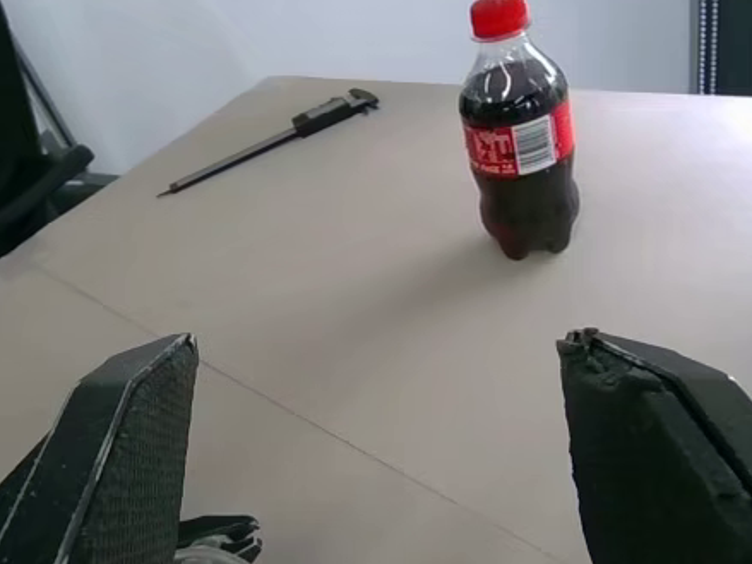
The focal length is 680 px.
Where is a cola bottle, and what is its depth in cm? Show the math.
Pixel: (514, 100)
Edge pixels: (465, 132), (570, 116)
Span in pixels = sqrt((570 - 465)**2 + (132 - 116)**2) = 106 px
Physical span ~ 5.6 cm
Distance = focal length * physical span / span in pixels = 680 * 5.6 / 106 = 35.9 cm
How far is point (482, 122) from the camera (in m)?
0.367
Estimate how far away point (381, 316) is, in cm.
41.9
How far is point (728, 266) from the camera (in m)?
0.360
